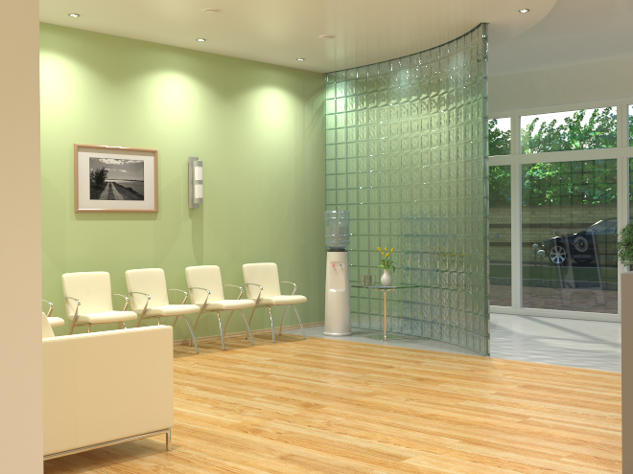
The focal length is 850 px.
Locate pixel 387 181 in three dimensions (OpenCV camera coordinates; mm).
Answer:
(882, -686, 10440)

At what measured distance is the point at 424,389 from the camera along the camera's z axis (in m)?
6.86

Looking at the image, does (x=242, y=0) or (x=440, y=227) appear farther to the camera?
(x=440, y=227)

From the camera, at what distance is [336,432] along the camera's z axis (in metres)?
5.49

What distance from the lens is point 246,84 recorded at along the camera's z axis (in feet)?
33.9

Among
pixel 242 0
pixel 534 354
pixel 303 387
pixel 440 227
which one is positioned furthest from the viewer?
pixel 440 227

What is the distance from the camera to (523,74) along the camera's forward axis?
39.5 ft

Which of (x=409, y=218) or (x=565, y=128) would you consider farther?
(x=565, y=128)

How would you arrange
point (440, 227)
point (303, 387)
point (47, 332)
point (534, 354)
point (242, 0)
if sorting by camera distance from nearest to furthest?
point (47, 332)
point (303, 387)
point (242, 0)
point (534, 354)
point (440, 227)

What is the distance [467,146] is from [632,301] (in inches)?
190

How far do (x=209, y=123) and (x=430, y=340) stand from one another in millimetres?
3583

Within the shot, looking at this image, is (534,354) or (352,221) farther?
(352,221)

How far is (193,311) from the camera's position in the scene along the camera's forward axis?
8876 mm

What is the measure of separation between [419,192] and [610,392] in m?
3.92

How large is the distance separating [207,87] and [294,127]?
1.44 metres

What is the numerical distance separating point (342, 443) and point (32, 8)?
3.01 m

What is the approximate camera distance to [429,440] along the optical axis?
5248 mm

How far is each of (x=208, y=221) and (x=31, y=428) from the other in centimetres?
600

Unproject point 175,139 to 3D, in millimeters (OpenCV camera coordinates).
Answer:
(-1580, -1096, 9598)

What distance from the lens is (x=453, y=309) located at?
933 centimetres

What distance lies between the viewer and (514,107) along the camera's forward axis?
1215 cm

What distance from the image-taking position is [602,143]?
11.3 metres

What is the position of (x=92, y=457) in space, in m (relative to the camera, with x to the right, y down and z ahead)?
(-1.29, 1.28, 5.01)
